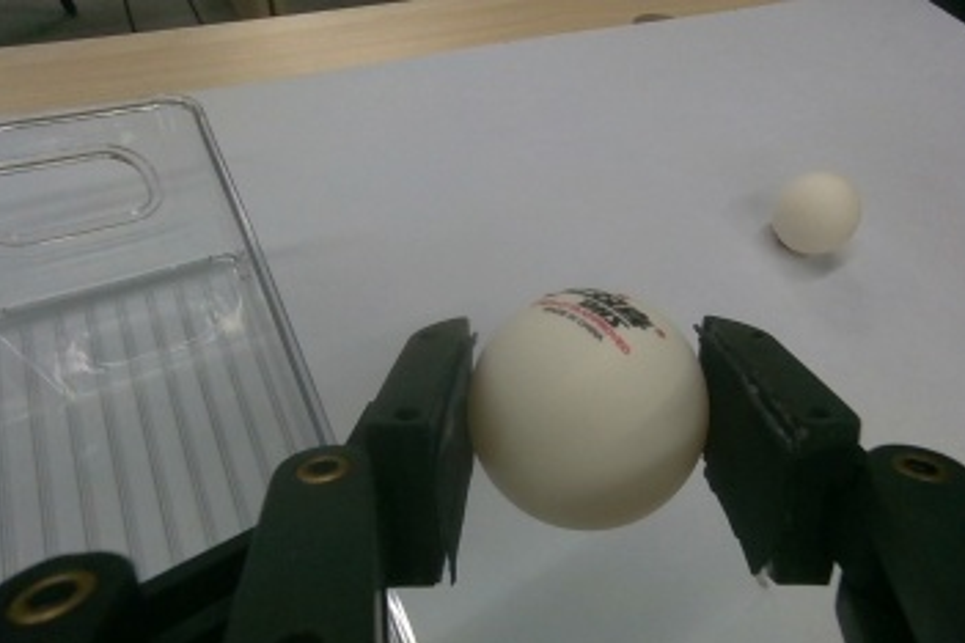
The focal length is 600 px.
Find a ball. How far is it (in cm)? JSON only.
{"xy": [586, 410], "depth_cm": 7.3}
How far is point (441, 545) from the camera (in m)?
0.074
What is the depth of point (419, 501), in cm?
7.3
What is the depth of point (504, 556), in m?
0.195
